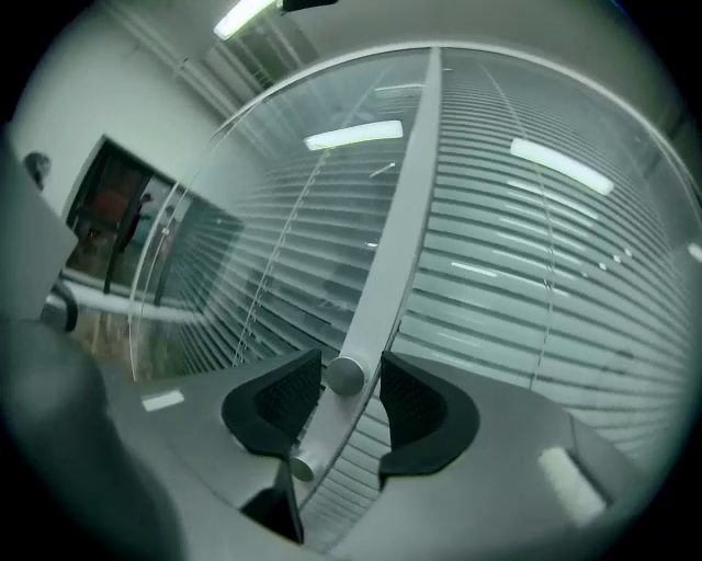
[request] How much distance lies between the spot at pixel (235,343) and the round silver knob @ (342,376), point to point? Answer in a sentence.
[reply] Going straight from the spot at pixel (235,343) to the round silver knob @ (342,376) covers 19.6 centimeters.
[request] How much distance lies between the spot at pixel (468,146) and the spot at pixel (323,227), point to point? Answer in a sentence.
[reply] Going straight from the spot at pixel (468,146) to the spot at pixel (323,227) covers 22.3 centimeters.
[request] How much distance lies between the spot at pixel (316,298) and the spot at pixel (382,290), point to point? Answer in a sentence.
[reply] Going straight from the spot at pixel (316,298) to the spot at pixel (382,290) covers 8.4 centimeters.
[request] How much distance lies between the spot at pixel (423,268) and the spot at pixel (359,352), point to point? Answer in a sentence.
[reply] Going straight from the spot at pixel (423,268) to the spot at pixel (359,352) covers 9.2 centimeters.
